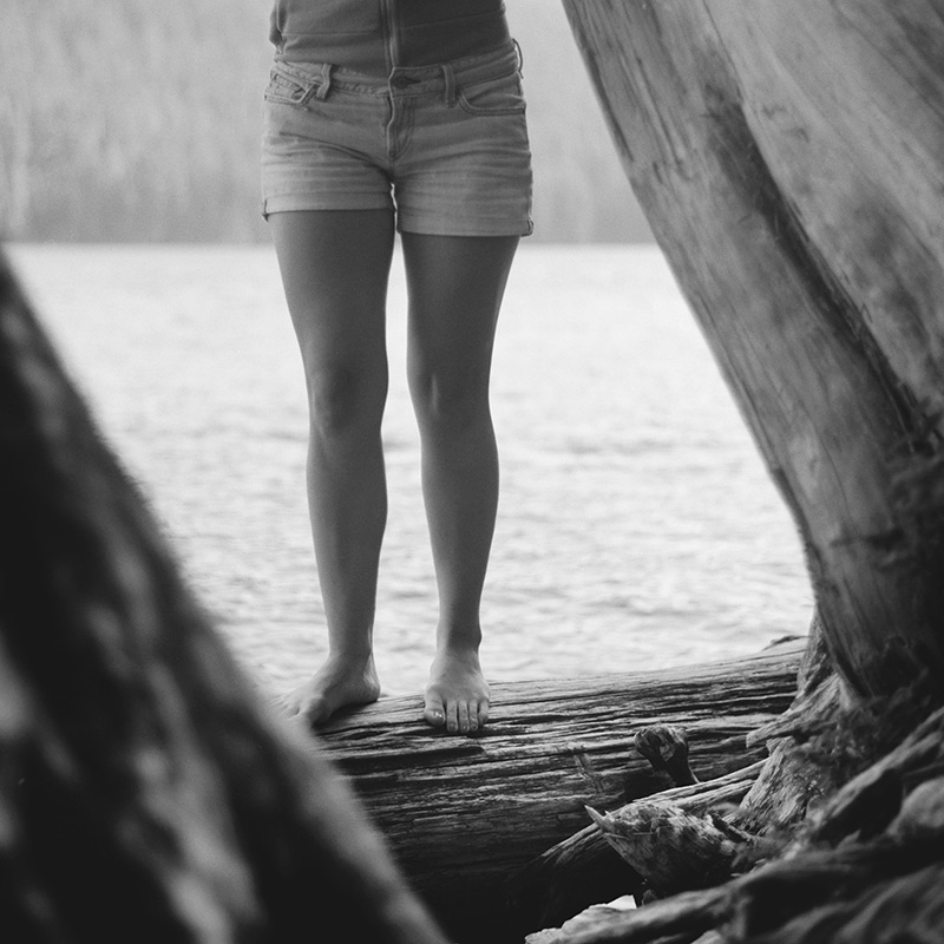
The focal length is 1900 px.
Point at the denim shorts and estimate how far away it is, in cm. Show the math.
Pixel: (401, 145)
Endpoints: (264, 133), (529, 152)
Size in pixels = √((529 − 264)² + (152 − 133)²) = 266 px
Real size ≈ 38.0 cm
Depth = focal length × real size / size in pixels = 1900 × 38.0 / 266 = 271.4 cm
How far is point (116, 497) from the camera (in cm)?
151.9
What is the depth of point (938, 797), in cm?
188.2
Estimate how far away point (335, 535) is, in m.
2.791
